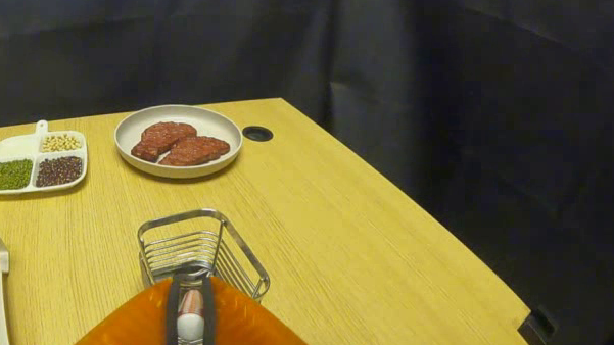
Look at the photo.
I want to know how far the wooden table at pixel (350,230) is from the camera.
The camera is 40 cm from the wooden table at pixel (350,230).

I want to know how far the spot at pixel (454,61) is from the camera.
The camera is 69 cm from the spot at pixel (454,61).

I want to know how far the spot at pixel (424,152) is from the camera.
The camera is 82 cm from the spot at pixel (424,152).

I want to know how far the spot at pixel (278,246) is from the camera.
The camera is 35 cm from the spot at pixel (278,246).

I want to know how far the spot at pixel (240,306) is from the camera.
The camera is 11 cm from the spot at pixel (240,306).

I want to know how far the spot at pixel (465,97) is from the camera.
The camera is 70 cm from the spot at pixel (465,97).

